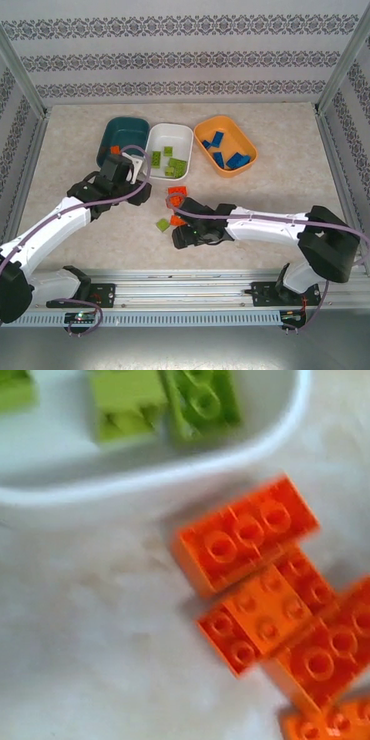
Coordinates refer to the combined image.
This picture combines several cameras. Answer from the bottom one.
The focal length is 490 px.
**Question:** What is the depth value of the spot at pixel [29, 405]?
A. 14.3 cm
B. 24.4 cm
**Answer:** B

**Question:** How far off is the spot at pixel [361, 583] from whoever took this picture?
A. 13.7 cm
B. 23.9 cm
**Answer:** B

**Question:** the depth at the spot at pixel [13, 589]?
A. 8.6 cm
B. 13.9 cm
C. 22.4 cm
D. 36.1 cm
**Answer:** C

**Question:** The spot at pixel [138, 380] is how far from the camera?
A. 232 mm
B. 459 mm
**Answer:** A

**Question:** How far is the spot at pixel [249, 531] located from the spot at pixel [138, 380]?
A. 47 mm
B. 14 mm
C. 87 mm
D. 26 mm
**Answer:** C

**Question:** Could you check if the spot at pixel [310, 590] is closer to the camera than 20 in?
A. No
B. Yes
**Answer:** B

